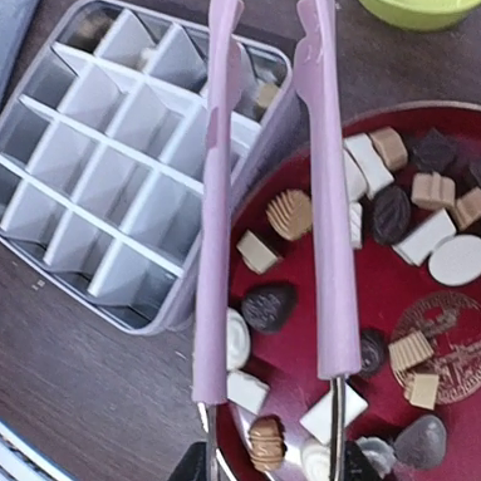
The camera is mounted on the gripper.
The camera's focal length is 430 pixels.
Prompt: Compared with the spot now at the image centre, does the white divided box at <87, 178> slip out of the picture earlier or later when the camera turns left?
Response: later

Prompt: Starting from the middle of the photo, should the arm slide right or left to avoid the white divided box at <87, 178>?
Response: right

